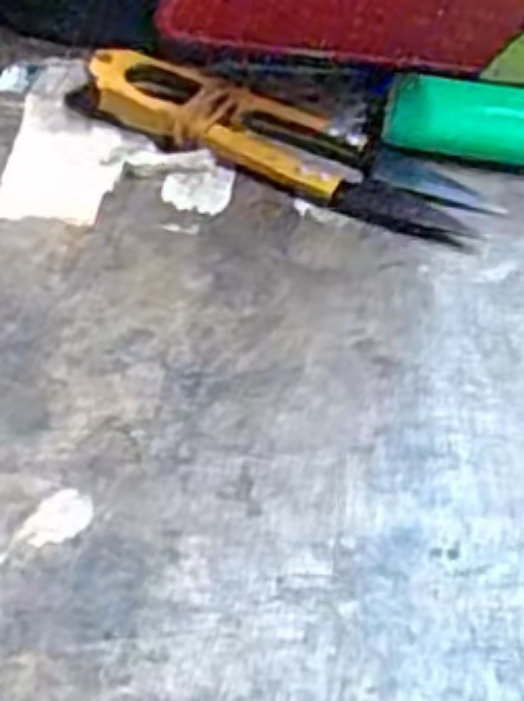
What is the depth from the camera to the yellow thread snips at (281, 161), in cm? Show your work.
Edge pixels: (88, 60), (491, 213)
True size parallel to the image plane ≈ 10.0 cm
Apparent size = √((491 − 88)² + (213 − 60)²) = 431 px
Focal length ≈ 1160 px
Distance = focal length × true size ÷ apparent size = 1160 × 10.0 ÷ 431 = 26.9 cm
